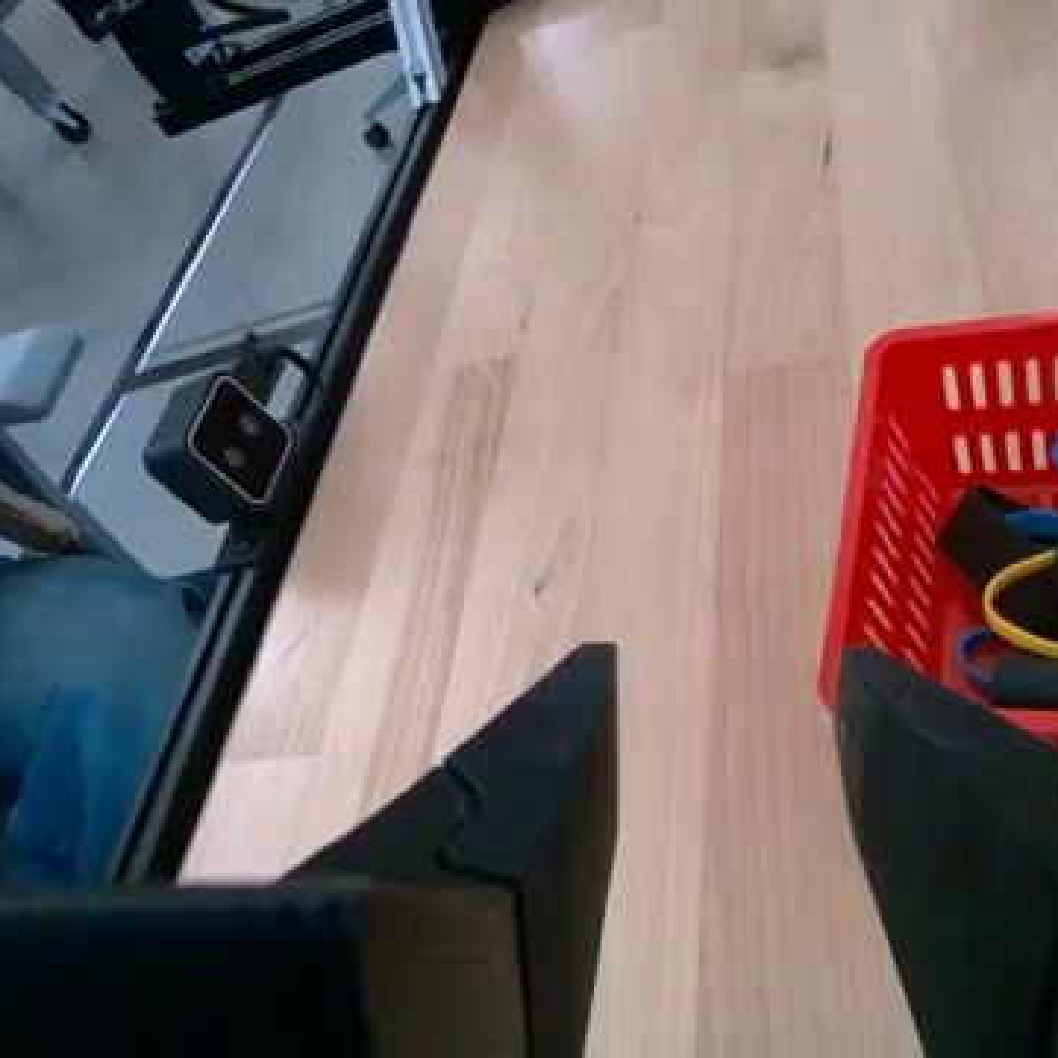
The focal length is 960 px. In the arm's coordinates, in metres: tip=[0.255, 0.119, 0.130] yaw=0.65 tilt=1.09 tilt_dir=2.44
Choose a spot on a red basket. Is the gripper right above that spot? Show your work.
Red basket: pixel (977, 386)
Where the gripper would land: (948, 992)
Offset right in the image ≈ 0.040 m
Offset up in the image ≈ 0.139 m
Image right, in the arm's axes = (cos(yaw), sin(yaw)) = (cos(0.65), sin(0.65)) = (0.796, 0.605)
Image up, in the arm's axes = (-sin(yaw), cos(yaw)) = (-0.605, 0.796)
Move = offset right · image right + offset up · image up = 0.040 · (0.796, 0.605) + 0.139 · (-0.605, 0.796) = (-0.052, 0.135) m
Target = tip + move = (0.255, 0.119) + (-0.052, 0.135) = (0.203, 0.254) m
Length of the move = √((-0.052)² + 0.135²) = 0.145 m
Lined up (within 0.02 m)? 0.145 ≥ 0.02, so no
